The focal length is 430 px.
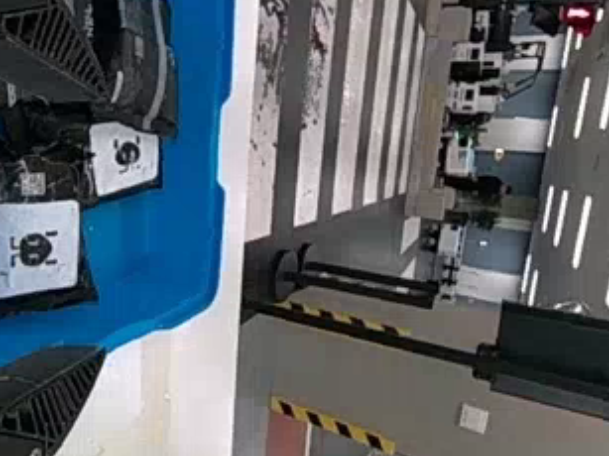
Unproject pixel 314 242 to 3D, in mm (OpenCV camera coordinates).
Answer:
(63, 108, 3165)

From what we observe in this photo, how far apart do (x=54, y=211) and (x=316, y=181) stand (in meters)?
2.768

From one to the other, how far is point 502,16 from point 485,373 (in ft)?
27.955

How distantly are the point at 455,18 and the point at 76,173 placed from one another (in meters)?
6.965

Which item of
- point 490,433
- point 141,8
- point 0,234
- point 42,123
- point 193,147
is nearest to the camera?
point 0,234

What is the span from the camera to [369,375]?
8.180ft

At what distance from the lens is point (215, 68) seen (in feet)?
1.252

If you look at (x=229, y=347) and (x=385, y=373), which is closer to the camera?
(x=229, y=347)

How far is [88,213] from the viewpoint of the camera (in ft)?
1.144

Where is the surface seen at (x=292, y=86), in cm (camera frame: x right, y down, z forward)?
(-7.2, -80.1, 241.2)

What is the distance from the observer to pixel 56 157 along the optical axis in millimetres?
253

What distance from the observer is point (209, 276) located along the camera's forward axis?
414 mm

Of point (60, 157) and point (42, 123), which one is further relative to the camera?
point (42, 123)

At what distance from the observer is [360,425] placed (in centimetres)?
254.8

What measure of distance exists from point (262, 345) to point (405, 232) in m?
4.801

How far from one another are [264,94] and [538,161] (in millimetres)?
10150

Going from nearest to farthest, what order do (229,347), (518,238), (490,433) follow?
1. (229,347)
2. (490,433)
3. (518,238)

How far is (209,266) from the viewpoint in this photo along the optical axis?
0.413 metres

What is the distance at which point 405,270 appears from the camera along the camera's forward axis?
24.447 ft

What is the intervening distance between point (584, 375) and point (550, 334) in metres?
0.149

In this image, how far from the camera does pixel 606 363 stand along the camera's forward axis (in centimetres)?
145.9

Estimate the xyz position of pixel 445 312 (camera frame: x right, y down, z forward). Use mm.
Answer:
(866, 525, 2771)

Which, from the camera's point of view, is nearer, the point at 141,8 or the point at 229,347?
the point at 141,8
